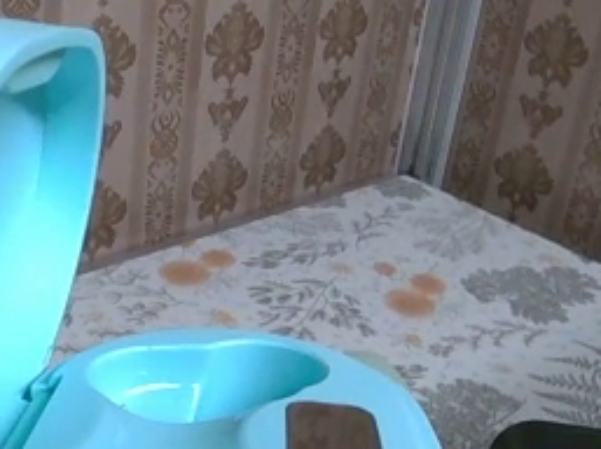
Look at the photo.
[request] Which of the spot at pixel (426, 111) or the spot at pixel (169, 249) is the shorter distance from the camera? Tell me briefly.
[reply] The spot at pixel (169, 249), by the look of it.
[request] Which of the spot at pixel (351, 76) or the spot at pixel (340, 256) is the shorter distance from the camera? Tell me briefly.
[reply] The spot at pixel (340, 256), by the look of it.
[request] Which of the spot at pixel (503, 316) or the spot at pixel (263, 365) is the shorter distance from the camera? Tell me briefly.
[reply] The spot at pixel (263, 365), by the look of it.
